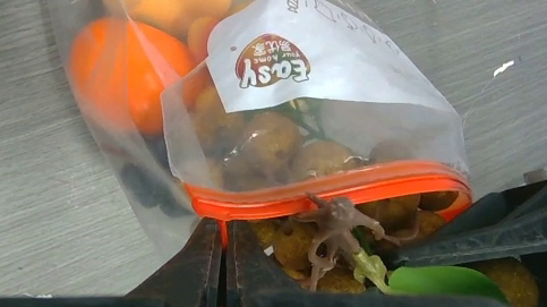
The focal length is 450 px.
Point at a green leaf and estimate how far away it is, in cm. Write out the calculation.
Location: (433, 280)
Edges: (390, 276), (496, 286)
Apparent size = sqrt((496 - 390)^2 + (286 - 276)^2) = 106 px
Real size ≈ 3.1 cm
Distance from the camera = focal length * real size / apparent size = 450 * 3.1 / 106 = 13.2 cm
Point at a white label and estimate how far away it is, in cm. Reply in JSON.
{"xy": [291, 45], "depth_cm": 15.8}
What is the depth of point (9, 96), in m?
0.288
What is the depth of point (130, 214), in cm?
34.4
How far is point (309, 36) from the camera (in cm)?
16.2
